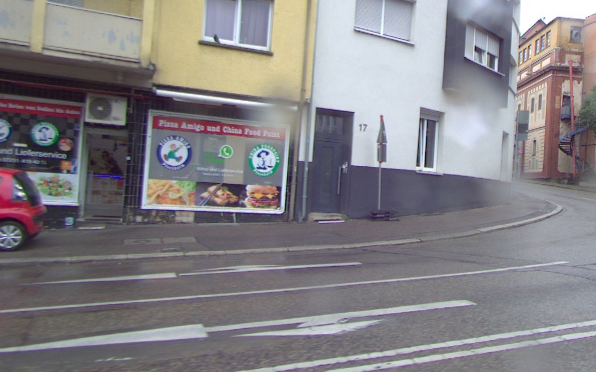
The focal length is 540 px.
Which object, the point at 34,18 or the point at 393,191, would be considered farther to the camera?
the point at 393,191

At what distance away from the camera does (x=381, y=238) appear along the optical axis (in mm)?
12270

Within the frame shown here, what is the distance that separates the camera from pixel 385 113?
16.2 metres

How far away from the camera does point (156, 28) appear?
547 inches

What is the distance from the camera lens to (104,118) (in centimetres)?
1362

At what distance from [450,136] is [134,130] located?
9.96m

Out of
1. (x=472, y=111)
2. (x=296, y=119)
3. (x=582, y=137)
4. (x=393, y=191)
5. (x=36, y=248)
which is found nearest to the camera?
(x=36, y=248)

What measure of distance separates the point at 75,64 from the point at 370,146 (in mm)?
7923

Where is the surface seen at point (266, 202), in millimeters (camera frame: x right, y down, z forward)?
(-818, 436, 15214)

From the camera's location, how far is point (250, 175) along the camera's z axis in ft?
49.5

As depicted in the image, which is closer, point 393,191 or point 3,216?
point 3,216

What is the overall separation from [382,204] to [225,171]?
4.59m

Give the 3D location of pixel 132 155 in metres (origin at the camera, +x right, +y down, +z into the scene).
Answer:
(-3.99, -0.75, 14.05)

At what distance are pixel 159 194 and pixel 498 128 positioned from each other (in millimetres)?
13640

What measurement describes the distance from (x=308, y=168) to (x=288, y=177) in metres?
0.65

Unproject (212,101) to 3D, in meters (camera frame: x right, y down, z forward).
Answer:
(-2.20, -2.14, 14.67)

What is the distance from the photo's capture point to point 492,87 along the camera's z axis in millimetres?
19185

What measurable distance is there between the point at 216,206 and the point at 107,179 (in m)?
4.19

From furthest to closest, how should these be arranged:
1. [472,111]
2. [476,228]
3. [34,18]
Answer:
[472,111]
[476,228]
[34,18]

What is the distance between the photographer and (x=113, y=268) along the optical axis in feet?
56.1

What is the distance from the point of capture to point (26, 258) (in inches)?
395

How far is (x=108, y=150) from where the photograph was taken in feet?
62.5

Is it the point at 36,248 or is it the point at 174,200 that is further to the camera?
the point at 174,200
